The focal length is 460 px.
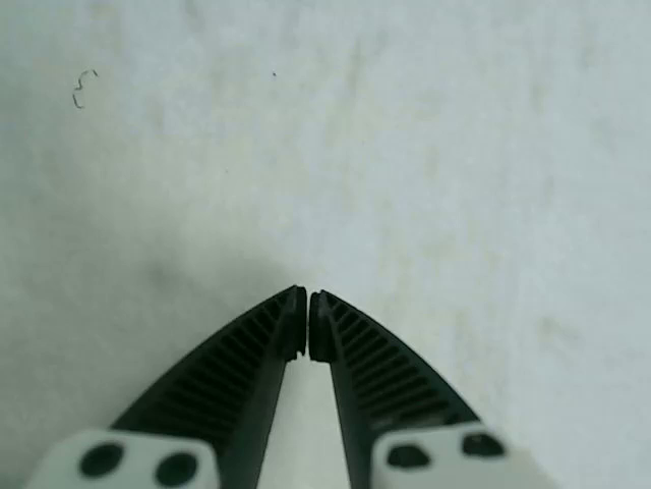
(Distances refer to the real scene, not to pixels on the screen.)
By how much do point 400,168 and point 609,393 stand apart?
105 millimetres

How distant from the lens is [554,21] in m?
0.163

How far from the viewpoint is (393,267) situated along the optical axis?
0.505ft

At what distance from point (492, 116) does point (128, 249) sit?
12.8cm

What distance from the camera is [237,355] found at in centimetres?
10.2

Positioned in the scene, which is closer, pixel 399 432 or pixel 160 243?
pixel 399 432

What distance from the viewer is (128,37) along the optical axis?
0.496 ft

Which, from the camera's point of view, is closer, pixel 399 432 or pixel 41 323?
pixel 399 432

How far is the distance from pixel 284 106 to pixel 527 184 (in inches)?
3.38

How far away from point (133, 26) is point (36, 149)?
0.050m

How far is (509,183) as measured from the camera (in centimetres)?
15.6

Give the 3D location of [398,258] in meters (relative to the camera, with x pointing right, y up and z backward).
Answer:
(0.026, -0.007, -0.154)

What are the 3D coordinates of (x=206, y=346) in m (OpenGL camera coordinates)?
(-0.025, -0.024, -0.103)

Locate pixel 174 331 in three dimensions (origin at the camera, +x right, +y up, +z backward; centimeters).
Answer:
(-4.6, -2.9, -14.5)

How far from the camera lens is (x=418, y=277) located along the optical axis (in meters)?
0.155

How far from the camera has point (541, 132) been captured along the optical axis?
158mm

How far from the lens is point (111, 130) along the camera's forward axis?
5.84 inches

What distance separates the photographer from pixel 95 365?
142 millimetres

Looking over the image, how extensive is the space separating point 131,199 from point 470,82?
0.120 meters

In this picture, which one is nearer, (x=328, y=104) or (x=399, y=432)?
(x=399, y=432)
